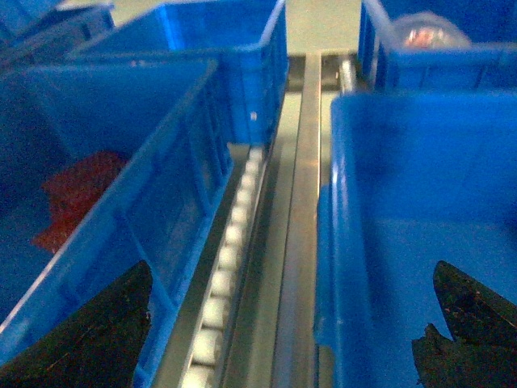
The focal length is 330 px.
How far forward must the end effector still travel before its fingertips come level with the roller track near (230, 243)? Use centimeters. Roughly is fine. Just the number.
26
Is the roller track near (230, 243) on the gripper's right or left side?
left
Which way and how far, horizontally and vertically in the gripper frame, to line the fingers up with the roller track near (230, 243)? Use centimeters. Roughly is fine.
5 left and 19 down
